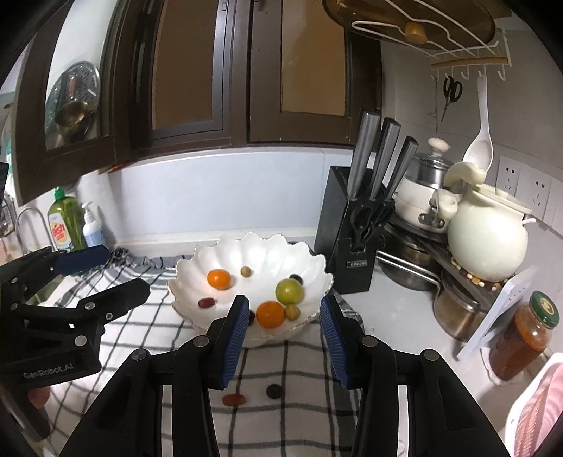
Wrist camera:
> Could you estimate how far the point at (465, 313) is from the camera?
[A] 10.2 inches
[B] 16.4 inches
[A] 10.2 inches
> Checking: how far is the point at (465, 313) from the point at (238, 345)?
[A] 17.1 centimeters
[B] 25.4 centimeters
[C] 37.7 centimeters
[C] 37.7 centimeters
